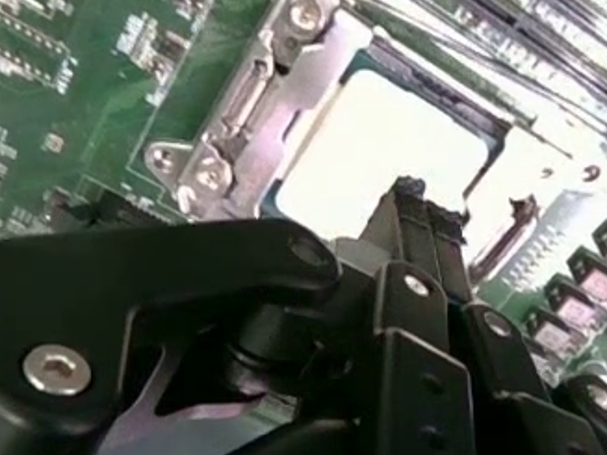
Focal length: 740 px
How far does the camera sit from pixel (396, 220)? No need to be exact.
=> 14 centimeters
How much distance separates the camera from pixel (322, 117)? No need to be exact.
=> 18 centimeters
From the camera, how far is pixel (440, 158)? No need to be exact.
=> 18 centimeters
